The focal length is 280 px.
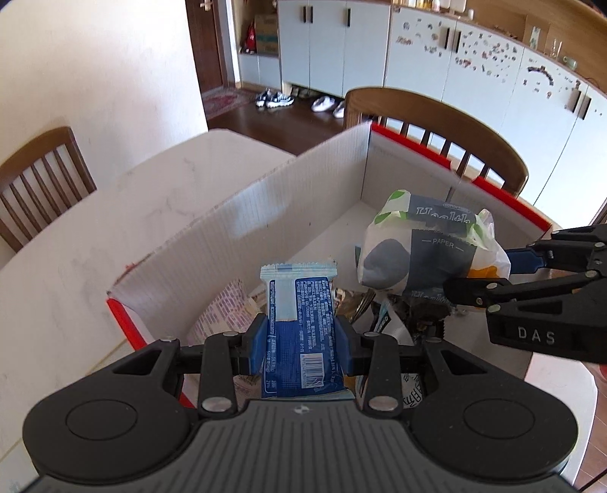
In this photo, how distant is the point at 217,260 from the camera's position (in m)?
0.21

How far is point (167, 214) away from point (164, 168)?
11.8 cm

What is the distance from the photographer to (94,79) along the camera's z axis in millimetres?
656

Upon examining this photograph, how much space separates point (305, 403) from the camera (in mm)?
60

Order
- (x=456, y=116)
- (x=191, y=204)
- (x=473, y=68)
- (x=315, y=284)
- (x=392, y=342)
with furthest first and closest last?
1. (x=473, y=68)
2. (x=456, y=116)
3. (x=191, y=204)
4. (x=315, y=284)
5. (x=392, y=342)

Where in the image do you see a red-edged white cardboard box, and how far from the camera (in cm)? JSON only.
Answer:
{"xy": [266, 212], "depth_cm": 22.4}

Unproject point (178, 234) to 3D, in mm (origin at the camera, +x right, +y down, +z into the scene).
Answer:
(-78, -11, 169)

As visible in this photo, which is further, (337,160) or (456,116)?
(456,116)

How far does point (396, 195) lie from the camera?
0.18 metres

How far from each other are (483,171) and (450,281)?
0.49 meters

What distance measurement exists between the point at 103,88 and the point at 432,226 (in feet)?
3.68

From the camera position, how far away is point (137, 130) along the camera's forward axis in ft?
3.02

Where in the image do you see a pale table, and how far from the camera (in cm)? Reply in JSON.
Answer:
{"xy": [114, 220], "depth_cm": 33.9}

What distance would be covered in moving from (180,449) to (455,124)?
2.150 ft

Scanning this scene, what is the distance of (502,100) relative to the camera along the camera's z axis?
1129 mm

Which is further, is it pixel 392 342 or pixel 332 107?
pixel 332 107

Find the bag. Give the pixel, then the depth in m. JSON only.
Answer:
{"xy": [425, 247], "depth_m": 0.170}

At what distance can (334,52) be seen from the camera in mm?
1694

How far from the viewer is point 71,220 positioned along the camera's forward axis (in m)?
0.34

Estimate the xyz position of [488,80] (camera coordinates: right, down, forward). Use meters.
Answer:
(1.051, -0.968, 1.117)
